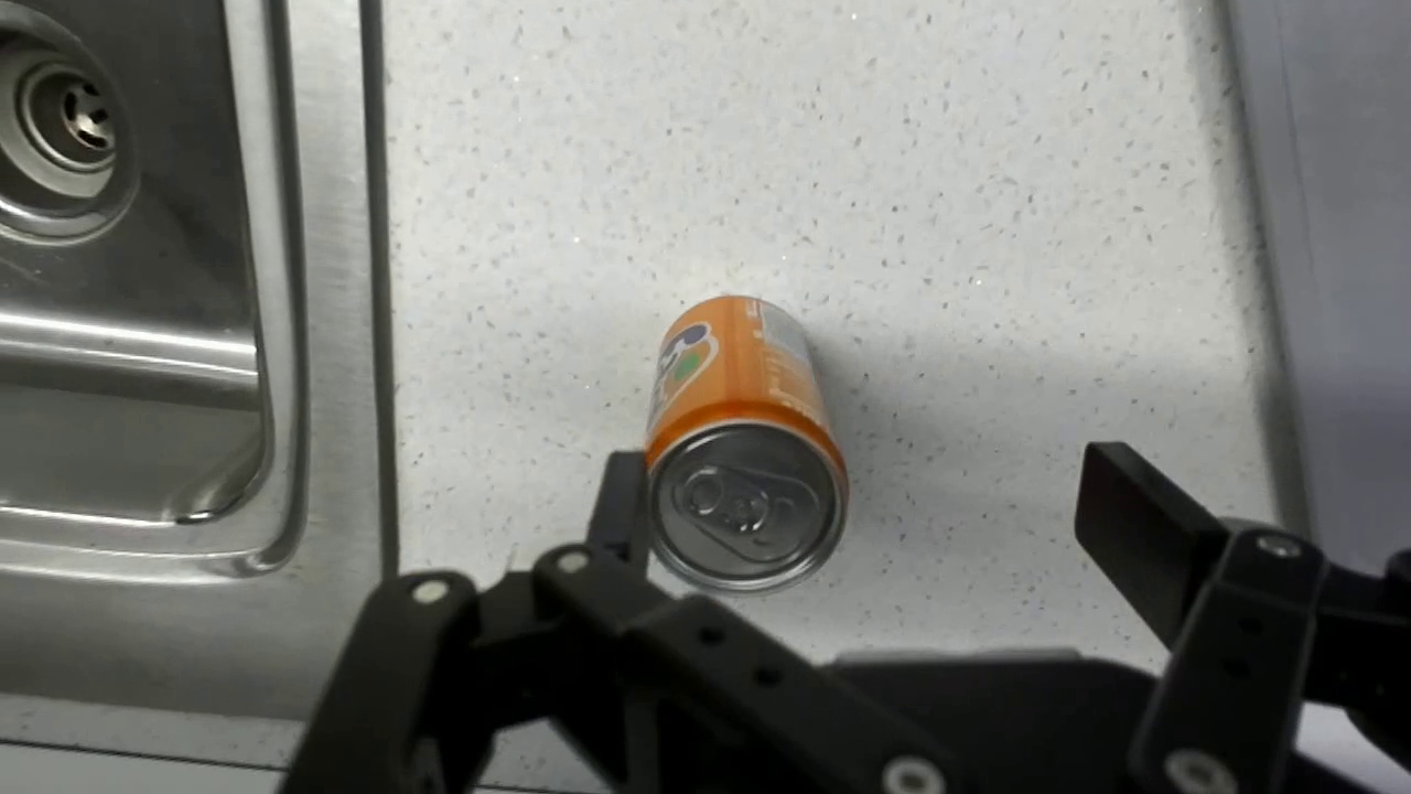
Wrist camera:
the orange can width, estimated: 48 mm.
